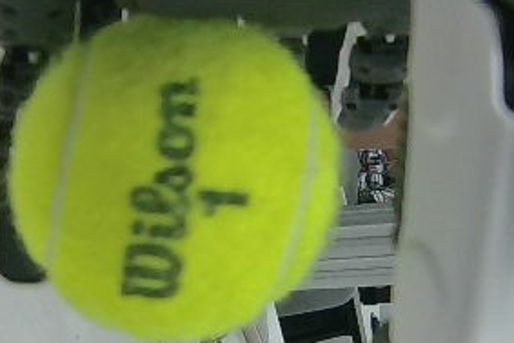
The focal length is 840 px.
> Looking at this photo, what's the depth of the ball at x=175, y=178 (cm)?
10.7cm.
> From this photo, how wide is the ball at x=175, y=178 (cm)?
4.8cm.
